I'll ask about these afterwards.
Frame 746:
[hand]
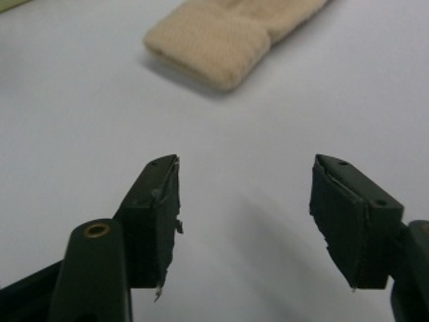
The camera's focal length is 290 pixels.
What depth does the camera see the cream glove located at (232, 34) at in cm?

approximately 18.2 centimeters

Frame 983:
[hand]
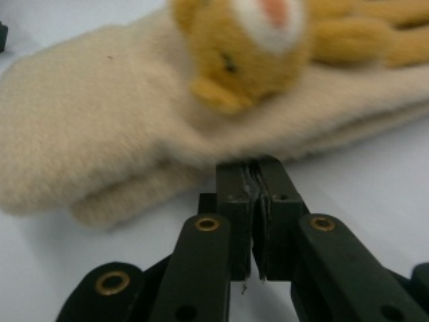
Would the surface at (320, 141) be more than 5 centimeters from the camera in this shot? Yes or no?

yes

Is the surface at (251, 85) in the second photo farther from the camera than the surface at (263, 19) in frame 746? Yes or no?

no

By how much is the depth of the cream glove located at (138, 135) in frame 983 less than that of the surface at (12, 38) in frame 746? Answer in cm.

14.0 centimeters

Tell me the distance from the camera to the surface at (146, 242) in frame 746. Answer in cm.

approximately 7.2 centimeters

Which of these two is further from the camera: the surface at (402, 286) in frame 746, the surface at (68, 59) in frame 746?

the surface at (68, 59) in frame 746

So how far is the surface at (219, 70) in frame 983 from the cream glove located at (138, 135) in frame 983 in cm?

approximately 3.2 centimeters

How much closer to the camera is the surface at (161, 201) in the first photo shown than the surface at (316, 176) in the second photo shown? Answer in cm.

3.9 centimeters

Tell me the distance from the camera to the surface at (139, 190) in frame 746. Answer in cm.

approximately 7.8 centimeters

